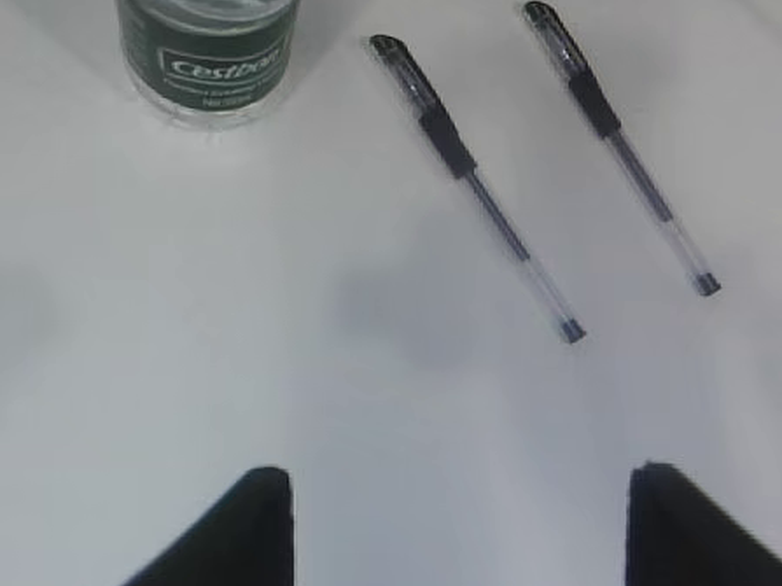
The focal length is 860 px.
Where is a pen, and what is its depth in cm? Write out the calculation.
Location: (389, 49)
Edge pixels: (381, 36), (575, 341)
Size in the image = √((575 − 381)² + (341 − 36)²) = 361 px
Physical size ≈ 14.9 cm
Depth = focal length × physical size / size in the image = 860 × 14.9 / 361 = 35.5 cm
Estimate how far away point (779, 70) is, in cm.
41.2
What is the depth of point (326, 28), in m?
0.356
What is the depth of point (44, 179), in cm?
31.4
